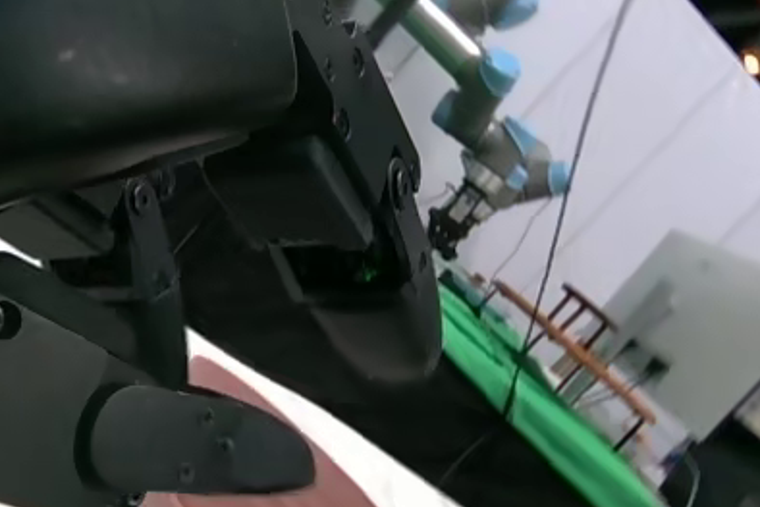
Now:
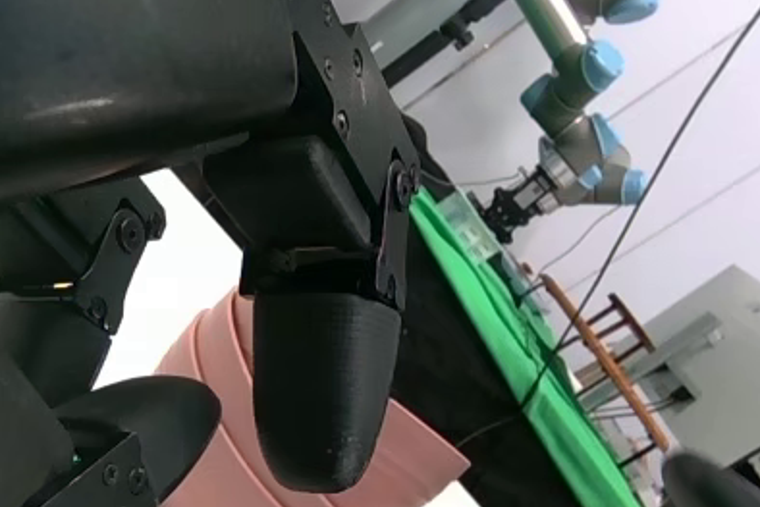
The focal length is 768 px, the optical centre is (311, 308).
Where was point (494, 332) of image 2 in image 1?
[460, 348]
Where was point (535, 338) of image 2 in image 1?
[501, 344]
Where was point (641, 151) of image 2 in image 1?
[557, 142]
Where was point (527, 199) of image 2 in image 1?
[462, 212]
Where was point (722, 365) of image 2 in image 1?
[687, 328]
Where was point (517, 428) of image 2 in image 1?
[506, 437]
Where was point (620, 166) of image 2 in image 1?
[542, 161]
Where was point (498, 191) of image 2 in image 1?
[432, 211]
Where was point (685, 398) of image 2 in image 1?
[659, 368]
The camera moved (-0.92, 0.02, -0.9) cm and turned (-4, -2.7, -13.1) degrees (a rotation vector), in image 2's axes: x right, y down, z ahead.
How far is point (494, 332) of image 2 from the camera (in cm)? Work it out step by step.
Match in image 1: (460, 348)
Lens distortion: small
With the camera's turn undone = (460, 348) rotated by (4, 2.7, 13.1) degrees = (490, 332)
Disparity in x = 490 - 494 = -4 px, too small to triangulate
Estimated depth ~ 107.7 cm
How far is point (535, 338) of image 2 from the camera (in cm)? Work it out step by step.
Match in image 1: (501, 344)
Lens distortion: small
With the camera's turn undone = (501, 344) rotated by (4, 2.7, 13.1) degrees = (532, 338)
Disparity in x = 532 - 535 = -3 px, too small to triangulate
Estimated depth ~ 137.6 cm
